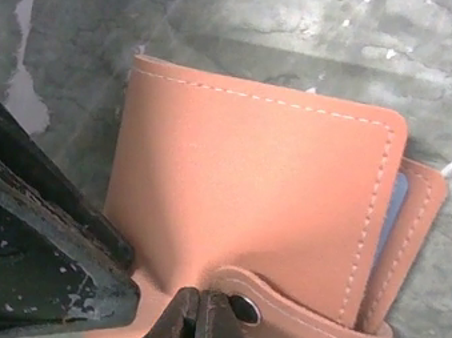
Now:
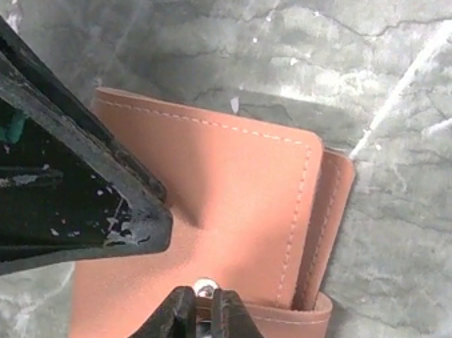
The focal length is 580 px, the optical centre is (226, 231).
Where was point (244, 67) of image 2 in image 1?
[328, 53]
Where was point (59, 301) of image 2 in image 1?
hidden
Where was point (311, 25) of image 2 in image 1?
[419, 14]
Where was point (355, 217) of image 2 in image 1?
[437, 241]
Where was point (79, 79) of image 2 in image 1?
[116, 42]
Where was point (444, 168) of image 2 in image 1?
out of view
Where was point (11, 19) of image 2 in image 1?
out of view
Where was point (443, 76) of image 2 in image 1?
out of view
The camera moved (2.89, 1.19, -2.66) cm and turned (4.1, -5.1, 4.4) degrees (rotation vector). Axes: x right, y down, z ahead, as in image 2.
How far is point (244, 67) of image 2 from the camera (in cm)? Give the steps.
In image 1: (328, 53)
Lens distortion: small
With the camera's turn undone = (328, 53) rotated by (-4.1, 5.1, -4.4) degrees = (367, 85)
Disparity in x = 367 - 244 = 123 px
Pixels from centre = 367 - 226 = 141 px
Depth = (focal length × move right - pixels from centre × move ahead) / disparity = (580 × 2.89 - 141 × (-2.66)) / 123 = (1676.2 - (-375.06)) / 123 = 2051.26 / 123 = 16.7 cm
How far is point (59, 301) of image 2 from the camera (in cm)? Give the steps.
In image 1: hidden, so can't triangulate
Estimated depth ≈ 21.6 cm
